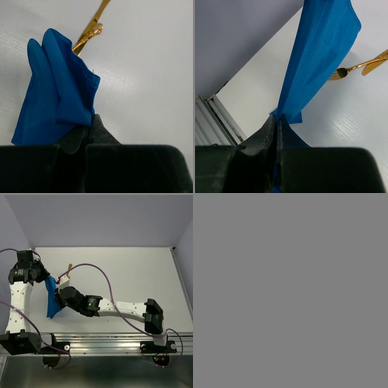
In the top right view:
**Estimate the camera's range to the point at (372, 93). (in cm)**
34.5

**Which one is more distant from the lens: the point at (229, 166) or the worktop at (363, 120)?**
worktop at (363, 120)

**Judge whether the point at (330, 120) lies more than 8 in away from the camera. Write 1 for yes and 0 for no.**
1

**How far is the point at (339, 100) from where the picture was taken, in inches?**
14.2

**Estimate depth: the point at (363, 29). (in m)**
0.394

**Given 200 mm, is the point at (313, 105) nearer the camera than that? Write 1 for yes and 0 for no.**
0

